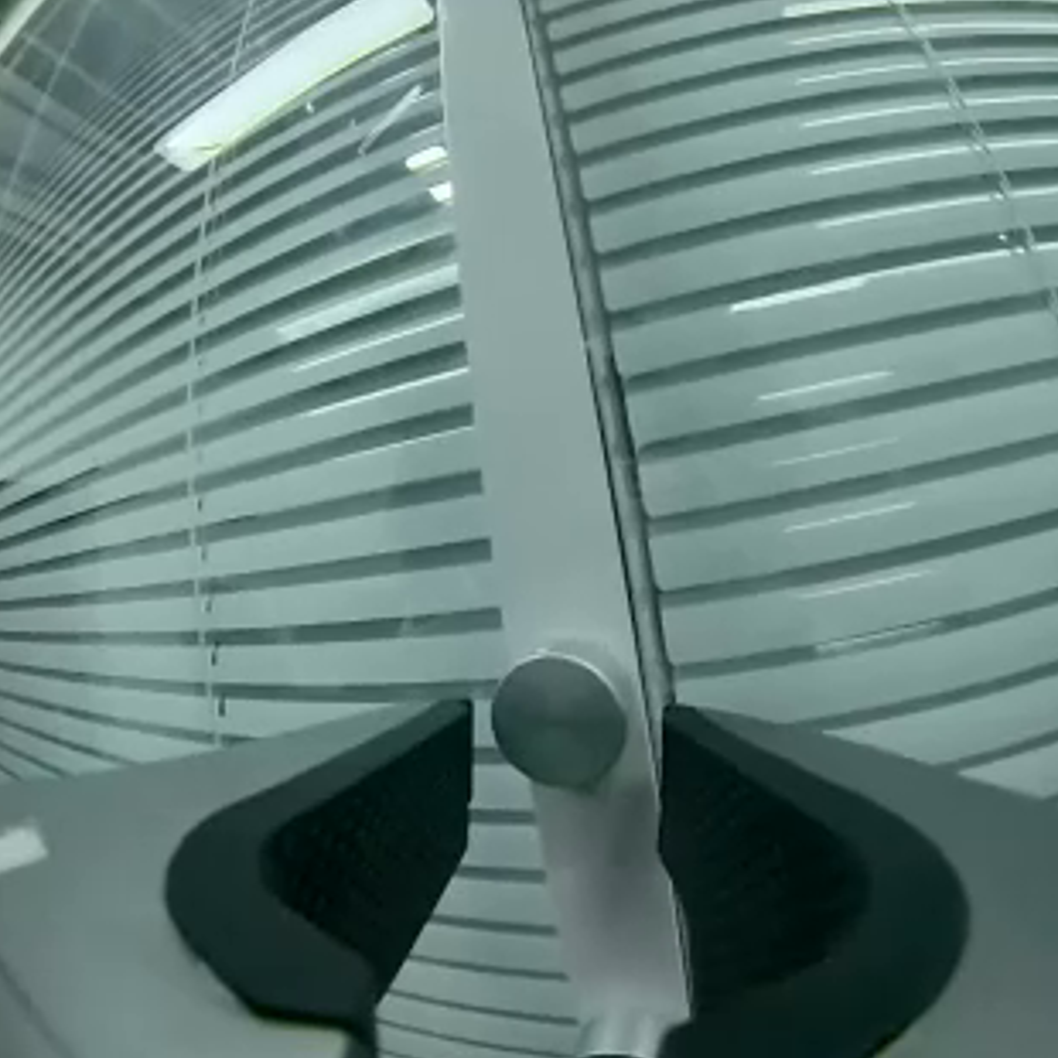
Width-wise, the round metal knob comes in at 30 mm.
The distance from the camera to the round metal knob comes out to 105 mm.
